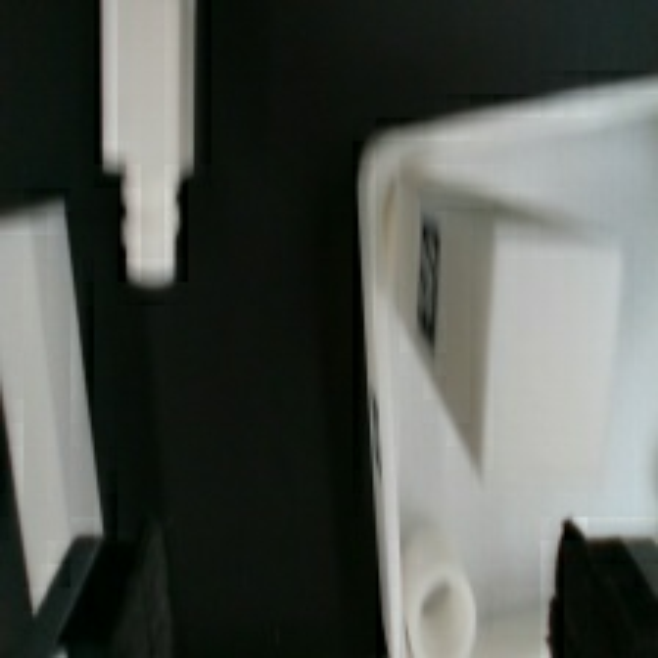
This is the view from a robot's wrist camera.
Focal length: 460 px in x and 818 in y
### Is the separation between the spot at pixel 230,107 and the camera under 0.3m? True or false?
True

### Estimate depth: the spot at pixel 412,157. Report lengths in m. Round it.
0.21m

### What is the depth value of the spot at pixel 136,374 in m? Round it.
0.23m

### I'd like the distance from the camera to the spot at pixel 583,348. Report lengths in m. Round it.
0.11m

